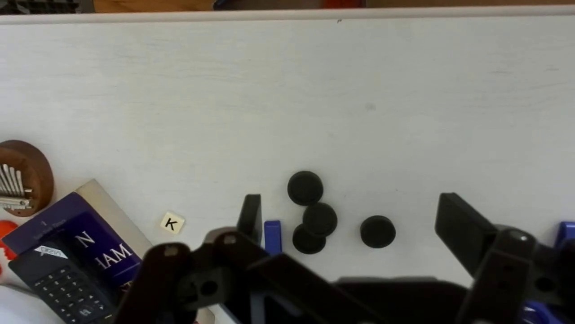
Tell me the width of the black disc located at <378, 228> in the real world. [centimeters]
3.0 cm
